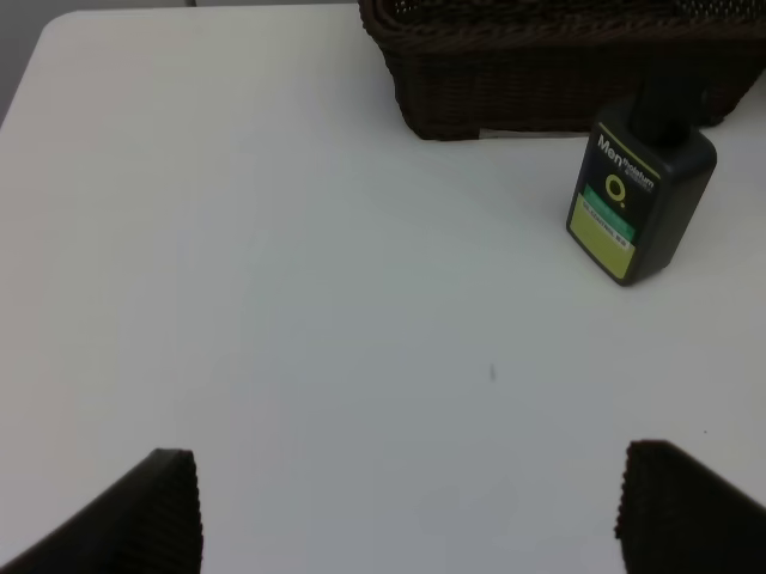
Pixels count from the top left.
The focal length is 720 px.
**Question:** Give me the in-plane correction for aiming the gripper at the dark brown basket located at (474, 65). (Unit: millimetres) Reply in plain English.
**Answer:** In its own frame, the gripper should go toward the dark brown basket by 52 mm to the right and 27 mm up.

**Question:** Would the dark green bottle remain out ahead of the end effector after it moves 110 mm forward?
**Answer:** Yep.

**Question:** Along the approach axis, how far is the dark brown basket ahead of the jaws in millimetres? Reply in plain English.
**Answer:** The forward distance from the fingertips along the gripper's pointing direction to the dark brown basket is 374 mm.

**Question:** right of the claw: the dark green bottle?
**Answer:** Yep.

